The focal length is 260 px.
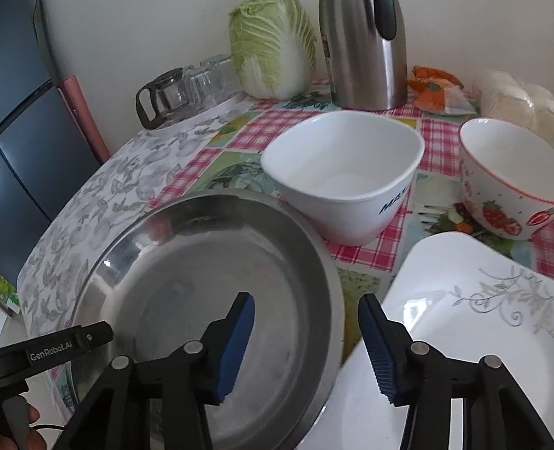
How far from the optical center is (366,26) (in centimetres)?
24.6

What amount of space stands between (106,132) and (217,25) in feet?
3.39

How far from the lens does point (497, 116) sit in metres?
0.21

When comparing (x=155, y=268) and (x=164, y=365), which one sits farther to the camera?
(x=155, y=268)

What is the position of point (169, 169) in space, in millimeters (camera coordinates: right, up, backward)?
(-163, 82, -355)

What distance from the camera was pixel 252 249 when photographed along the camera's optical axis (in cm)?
20.8

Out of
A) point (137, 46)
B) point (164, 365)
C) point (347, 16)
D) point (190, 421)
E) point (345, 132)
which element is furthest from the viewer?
point (137, 46)

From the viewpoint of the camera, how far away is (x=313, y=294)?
0.487ft

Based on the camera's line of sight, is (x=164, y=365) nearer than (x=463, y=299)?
Yes

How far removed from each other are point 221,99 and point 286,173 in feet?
1.22

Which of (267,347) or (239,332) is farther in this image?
(267,347)

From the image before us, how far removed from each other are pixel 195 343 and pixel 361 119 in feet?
0.67

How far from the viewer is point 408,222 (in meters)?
0.19

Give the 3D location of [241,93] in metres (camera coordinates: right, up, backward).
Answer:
(-0.079, 0.272, -0.483)

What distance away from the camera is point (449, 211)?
182mm

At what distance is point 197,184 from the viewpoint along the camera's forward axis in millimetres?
303

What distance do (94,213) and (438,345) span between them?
47.1 centimetres

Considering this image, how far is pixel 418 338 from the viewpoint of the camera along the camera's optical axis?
12.0 cm

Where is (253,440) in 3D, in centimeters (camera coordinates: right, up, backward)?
(-1.7, -12.0, -10.6)

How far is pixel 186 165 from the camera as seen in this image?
346 mm

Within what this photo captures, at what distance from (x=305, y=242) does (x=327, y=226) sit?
0.02 metres

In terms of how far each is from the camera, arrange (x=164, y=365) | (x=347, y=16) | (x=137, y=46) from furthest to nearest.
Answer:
(x=137, y=46) > (x=347, y=16) > (x=164, y=365)

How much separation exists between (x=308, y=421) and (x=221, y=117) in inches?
18.71
